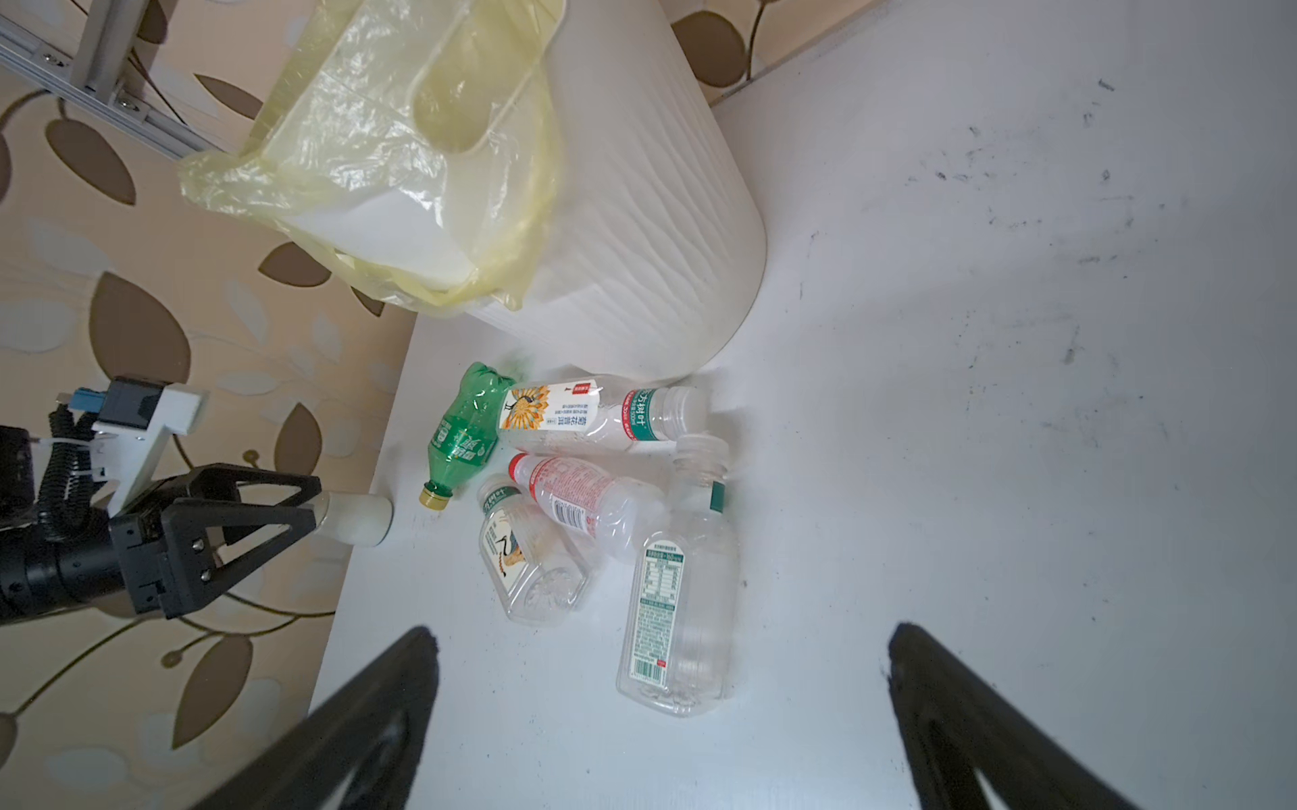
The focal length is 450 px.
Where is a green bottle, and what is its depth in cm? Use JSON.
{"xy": [461, 445], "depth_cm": 49.7}
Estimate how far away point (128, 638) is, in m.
0.51
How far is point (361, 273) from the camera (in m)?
0.26
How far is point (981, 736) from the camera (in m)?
0.07
